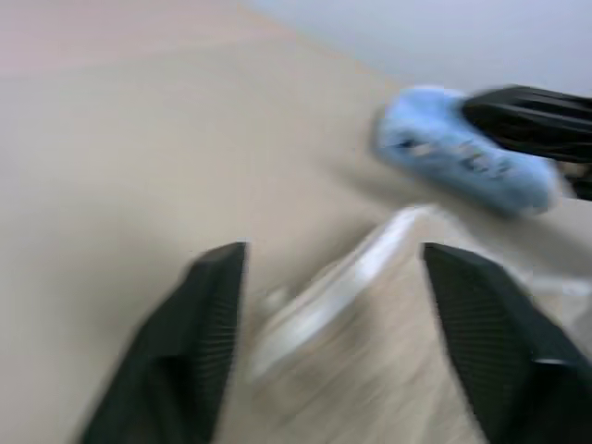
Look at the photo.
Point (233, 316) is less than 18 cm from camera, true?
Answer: Yes
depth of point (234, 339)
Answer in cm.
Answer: 8.7 cm
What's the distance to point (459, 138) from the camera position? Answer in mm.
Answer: 311 mm
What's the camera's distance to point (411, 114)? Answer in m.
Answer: 0.336 m
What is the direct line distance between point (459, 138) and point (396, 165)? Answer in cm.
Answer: 5.7 cm
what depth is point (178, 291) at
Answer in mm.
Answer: 74 mm
